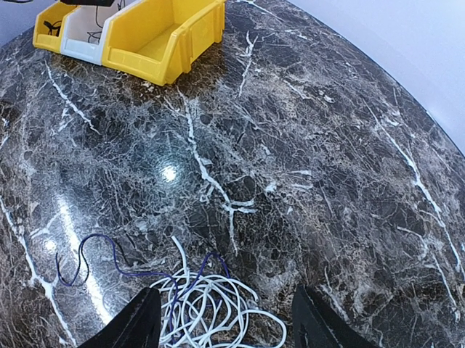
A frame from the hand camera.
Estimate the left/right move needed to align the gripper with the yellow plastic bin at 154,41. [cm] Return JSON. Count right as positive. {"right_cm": -12.1}
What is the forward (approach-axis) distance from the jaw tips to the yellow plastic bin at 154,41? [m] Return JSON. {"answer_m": 0.363}
